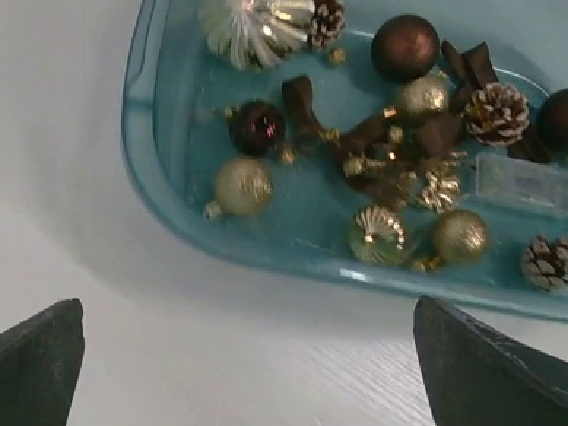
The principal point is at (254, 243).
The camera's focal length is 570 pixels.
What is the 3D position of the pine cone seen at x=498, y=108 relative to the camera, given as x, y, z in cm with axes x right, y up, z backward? 17.2, 9.1, -40.4
